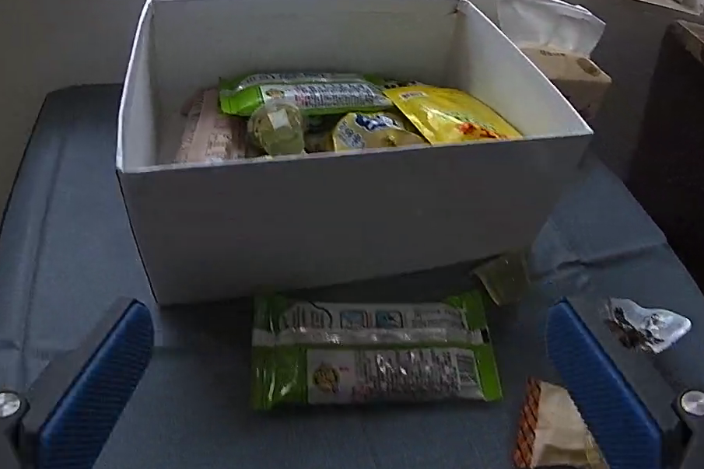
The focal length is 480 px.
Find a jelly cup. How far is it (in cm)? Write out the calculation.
Position in the image: (277, 123)
Edge pixels: (248, 129), (306, 125)
Size in pixels = √((306 − 248)² + (129 − 125)²) = 58 px
Real size ≈ 4.4 cm
Distance = focal length × real size / size in pixels = 480 × 4.4 / 58 = 36.4 cm
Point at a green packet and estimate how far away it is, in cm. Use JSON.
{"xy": [304, 92], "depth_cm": 37.8}
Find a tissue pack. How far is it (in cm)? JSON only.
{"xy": [557, 45], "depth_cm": 45.3}
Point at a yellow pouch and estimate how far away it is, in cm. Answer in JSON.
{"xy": [456, 115], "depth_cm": 35.8}
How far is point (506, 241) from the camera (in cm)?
34.2
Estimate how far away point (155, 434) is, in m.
0.221
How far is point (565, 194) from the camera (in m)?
0.420
